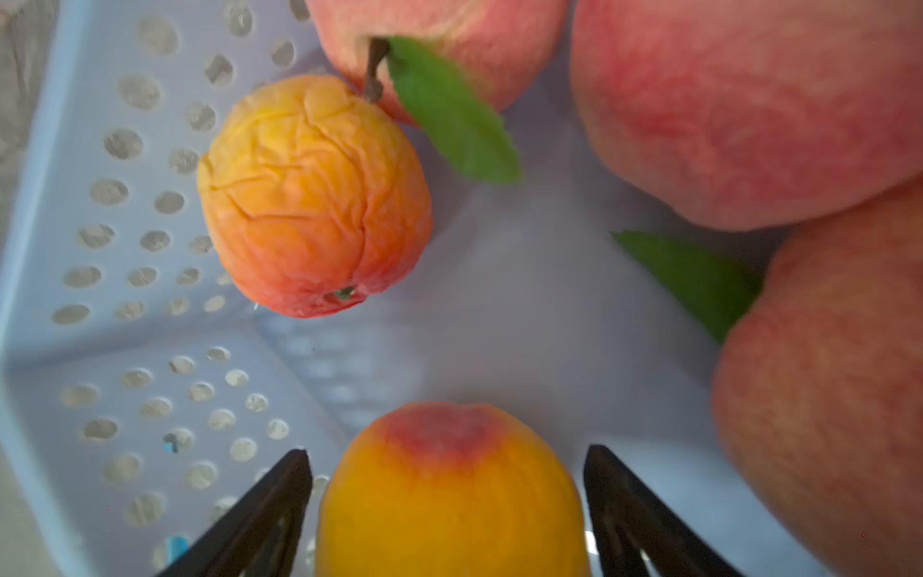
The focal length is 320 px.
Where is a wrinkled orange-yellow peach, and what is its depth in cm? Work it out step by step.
Pixel: (315, 193)
Edge pixels: (210, 233), (417, 155)
Size in the image = sqrt((417 - 210)^2 + (233 - 155)^2) = 221 px
Physical size: about 6.0 cm
Depth = focal length * physical size / size in the image = 320 * 6.0 / 221 = 8.7 cm
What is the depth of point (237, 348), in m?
0.16
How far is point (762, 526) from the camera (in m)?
0.10
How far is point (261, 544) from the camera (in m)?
0.07
